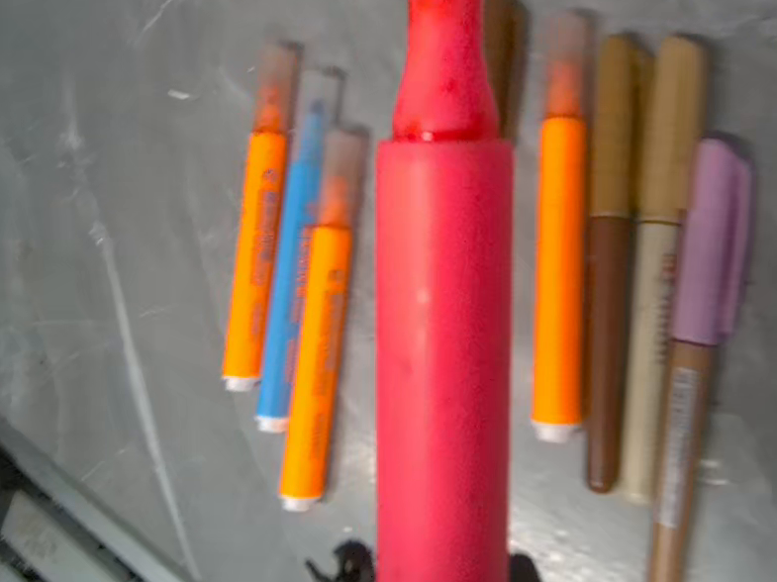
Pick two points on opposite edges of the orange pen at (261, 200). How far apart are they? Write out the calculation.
Physical span ≈ 13.6 cm
Opposite edges: (239, 390), (280, 43)
Apparent span = √((280 - 239)² + (390 - 43)²) = 349 px
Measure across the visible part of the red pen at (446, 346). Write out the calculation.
Physical span ≈ 1.4 cm
Opposite edges: (377, 346), (510, 346)
Apparent span = 510 - 377 = 133 px
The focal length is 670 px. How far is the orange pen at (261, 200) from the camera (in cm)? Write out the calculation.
Distance from the camera = focal length · physical span / apparent span = 670 · 13.6 / 349 = 26.1 cm
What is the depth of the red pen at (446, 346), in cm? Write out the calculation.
Distance from the camera = focal length · physical span / apparent span = 670 · 1.4 / 133 = 7.1 cm
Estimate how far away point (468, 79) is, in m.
0.071
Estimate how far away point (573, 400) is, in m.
0.209
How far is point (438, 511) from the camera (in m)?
0.069
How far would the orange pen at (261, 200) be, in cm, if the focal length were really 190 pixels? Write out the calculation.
Distance from the camera = focal length · physical span / apparent span = 190 · 13.6 / 349 = 7.4 cm
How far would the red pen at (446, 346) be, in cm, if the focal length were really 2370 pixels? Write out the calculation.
Distance from the camera = focal length · physical span / apparent span = 2370 · 1.4 / 133 = 24.9 cm
